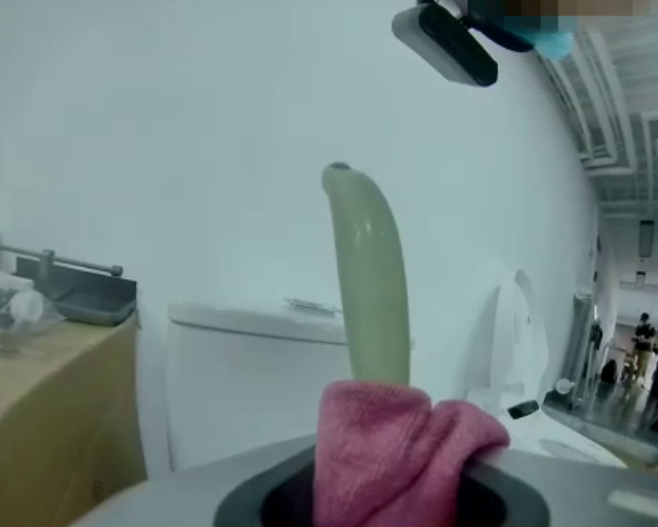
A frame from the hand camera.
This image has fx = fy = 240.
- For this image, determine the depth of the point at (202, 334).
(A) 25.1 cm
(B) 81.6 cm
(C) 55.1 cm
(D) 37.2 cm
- A
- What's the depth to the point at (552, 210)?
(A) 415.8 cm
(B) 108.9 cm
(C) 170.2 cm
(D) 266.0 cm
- B
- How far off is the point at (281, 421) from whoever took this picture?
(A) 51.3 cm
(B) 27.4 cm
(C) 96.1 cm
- B
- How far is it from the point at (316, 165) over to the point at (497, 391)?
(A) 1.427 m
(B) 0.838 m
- B
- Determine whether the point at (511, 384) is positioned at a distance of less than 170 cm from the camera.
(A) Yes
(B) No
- A
